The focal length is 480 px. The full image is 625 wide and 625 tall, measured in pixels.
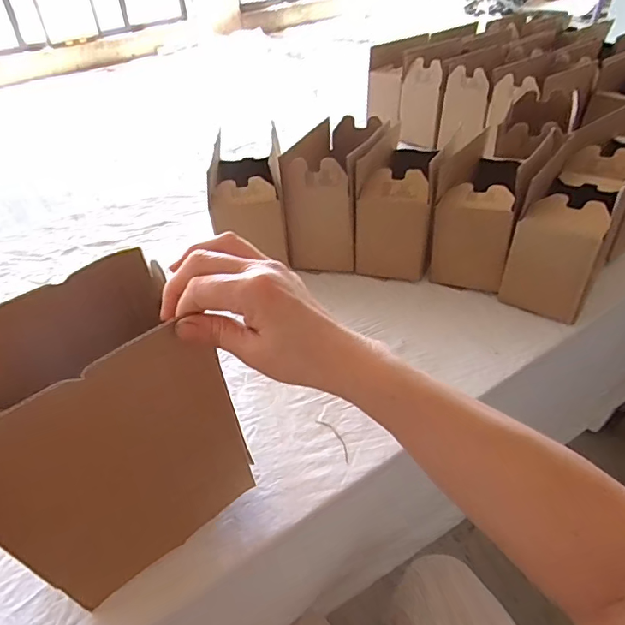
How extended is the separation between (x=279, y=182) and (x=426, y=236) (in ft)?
0.780

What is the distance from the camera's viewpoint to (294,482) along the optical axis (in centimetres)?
49.4

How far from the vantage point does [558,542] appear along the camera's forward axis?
11.41 inches

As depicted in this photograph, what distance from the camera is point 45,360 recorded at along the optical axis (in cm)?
37.0

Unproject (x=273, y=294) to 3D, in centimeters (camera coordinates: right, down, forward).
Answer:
(-2.4, -1.0, 29.1)

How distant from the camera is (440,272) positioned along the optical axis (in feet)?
2.611

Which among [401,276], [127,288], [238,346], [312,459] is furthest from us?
[401,276]

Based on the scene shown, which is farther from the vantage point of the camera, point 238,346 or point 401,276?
point 401,276

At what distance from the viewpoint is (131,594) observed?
1.272 ft

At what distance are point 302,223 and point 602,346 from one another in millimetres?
849

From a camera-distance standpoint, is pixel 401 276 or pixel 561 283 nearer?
pixel 561 283

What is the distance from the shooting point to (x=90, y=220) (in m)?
0.986

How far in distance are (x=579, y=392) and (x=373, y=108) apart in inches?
36.25

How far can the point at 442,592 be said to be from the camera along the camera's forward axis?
2.059 feet

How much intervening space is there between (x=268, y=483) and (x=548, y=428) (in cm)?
106.8

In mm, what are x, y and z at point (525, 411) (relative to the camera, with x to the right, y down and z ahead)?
(559, 265, 1276)

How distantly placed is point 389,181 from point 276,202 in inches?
6.78

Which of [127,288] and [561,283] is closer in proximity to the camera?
[127,288]

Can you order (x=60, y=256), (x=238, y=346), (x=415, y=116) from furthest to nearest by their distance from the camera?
1. (x=415, y=116)
2. (x=60, y=256)
3. (x=238, y=346)

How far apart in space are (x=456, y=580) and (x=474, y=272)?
0.450 meters

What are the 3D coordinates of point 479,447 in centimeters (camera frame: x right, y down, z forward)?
(10.5, 8.6, 30.0)

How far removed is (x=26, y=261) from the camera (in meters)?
0.857

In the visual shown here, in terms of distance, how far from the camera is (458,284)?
78.7 cm
